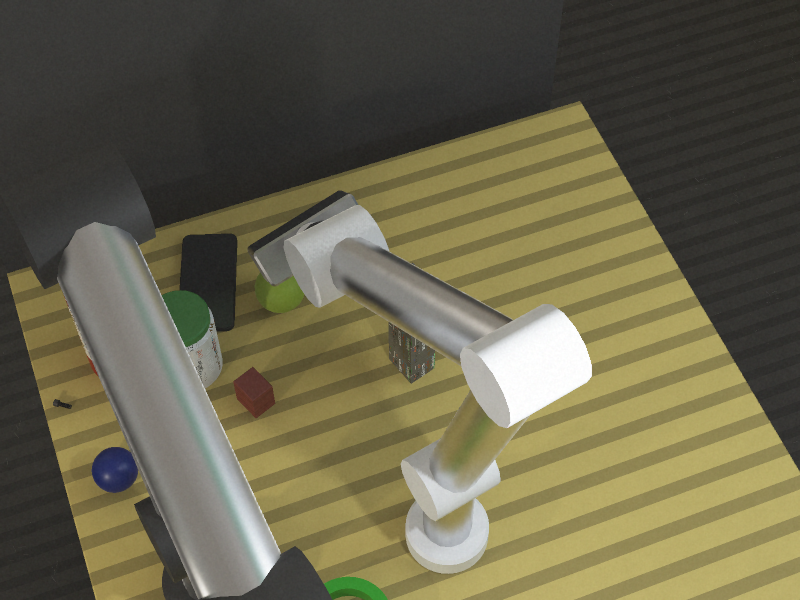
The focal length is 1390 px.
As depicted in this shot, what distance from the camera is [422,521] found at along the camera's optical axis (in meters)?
1.67

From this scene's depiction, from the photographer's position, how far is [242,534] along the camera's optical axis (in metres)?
1.07

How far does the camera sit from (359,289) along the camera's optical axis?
1335 mm

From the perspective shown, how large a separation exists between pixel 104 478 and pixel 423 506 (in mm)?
411

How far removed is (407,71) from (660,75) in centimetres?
106.5

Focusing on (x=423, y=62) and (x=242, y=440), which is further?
(x=423, y=62)

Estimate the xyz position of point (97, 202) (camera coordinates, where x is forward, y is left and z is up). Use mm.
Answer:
(1147, 250, 80)

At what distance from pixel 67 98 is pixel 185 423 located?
872mm

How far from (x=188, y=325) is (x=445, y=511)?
41.9cm

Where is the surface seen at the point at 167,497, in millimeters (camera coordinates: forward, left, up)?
(1088, 182, -155)

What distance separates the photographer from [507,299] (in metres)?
1.89

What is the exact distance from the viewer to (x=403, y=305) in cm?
127.8

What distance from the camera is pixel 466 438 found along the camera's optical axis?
133.6 cm

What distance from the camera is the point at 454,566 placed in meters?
1.65

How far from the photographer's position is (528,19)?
2054 millimetres

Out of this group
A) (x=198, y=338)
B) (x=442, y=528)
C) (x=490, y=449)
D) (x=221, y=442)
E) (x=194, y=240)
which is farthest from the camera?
(x=194, y=240)

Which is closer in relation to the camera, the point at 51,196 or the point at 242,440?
the point at 51,196
